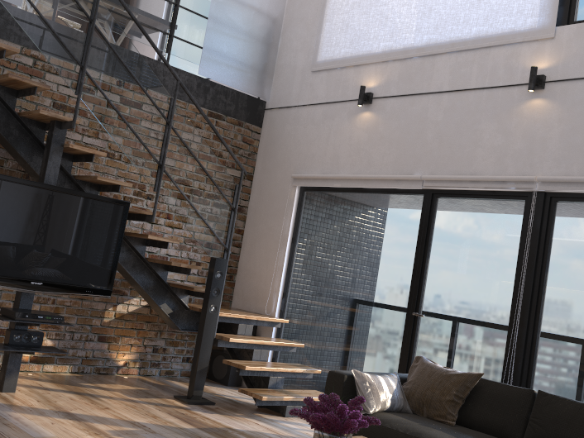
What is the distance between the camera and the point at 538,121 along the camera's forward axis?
17.7 feet

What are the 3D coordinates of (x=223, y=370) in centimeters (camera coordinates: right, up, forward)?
(-67, -149, 725)

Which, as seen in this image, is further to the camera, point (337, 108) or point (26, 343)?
point (337, 108)

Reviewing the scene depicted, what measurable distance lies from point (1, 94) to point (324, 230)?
305 centimetres

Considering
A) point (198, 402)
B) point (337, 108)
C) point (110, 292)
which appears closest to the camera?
point (110, 292)

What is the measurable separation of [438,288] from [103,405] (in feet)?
8.93

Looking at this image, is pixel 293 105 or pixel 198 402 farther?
pixel 293 105

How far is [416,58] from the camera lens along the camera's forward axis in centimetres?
639

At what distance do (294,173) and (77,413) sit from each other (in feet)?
10.6

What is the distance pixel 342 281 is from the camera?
666 centimetres

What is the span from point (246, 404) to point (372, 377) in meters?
1.92

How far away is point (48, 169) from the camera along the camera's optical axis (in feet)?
17.8

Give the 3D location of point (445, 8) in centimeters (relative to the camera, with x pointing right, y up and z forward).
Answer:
(131, 180, 623)

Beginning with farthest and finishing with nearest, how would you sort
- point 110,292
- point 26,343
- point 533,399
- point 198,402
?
point 198,402
point 110,292
point 26,343
point 533,399

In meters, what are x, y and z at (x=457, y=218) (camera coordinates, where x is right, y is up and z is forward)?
(1.33, 0.00, 5.88)

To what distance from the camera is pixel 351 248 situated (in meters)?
6.65

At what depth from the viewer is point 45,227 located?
5292 mm

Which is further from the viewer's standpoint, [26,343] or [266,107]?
[266,107]

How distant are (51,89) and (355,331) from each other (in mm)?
3337

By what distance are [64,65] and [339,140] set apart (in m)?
2.65

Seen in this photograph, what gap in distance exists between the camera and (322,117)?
7141 millimetres

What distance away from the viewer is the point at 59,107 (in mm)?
6300

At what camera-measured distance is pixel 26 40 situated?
6.08m
